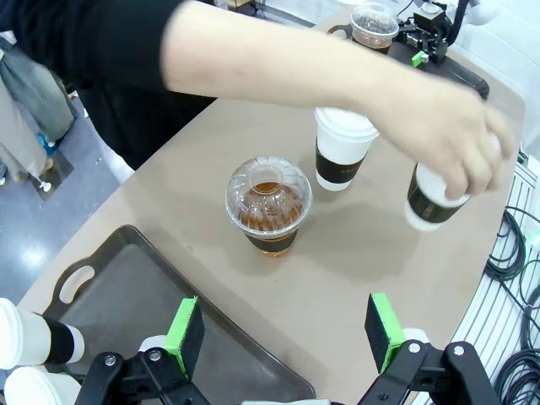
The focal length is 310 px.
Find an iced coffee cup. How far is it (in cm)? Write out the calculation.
Pixel: (268, 197)
Edge pixels: (229, 184), (302, 220)
Size in pixels = sqrt((302 - 229)^2 + (220 - 184)^2) = 81 px
Physical size ≈ 8.5 cm
Distance = focal length * physical size / size in pixels = 310 * 8.5 / 81 = 32.5 cm
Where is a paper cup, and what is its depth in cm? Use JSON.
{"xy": [428, 208], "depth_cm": 31.1}
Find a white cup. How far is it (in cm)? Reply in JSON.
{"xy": [346, 132], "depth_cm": 34.1}
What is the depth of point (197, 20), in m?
0.222
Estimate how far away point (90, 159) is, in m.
1.598
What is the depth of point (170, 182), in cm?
51.0
